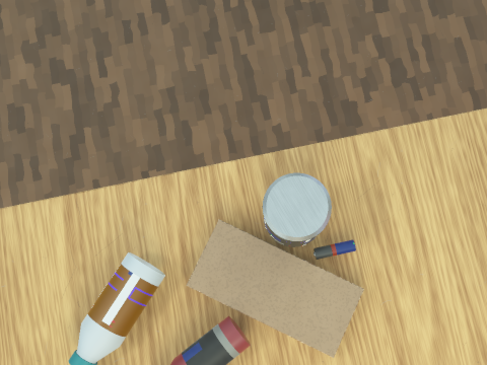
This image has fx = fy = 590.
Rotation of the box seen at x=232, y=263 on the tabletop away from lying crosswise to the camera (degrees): 26°
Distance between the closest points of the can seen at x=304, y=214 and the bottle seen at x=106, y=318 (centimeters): 13.2 centimetres
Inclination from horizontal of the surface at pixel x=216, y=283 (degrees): 0°
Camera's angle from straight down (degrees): 10°
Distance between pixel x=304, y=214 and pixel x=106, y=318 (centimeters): 25.5 centimetres
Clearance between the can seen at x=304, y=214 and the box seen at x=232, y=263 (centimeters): 0.6 centimetres
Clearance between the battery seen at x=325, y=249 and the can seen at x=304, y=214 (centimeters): 0.8 centimetres
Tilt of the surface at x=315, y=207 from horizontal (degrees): 0°
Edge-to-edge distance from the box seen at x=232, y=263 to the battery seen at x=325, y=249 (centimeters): 0.8 centimetres
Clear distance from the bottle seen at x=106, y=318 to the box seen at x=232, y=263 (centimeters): 2.7 centimetres
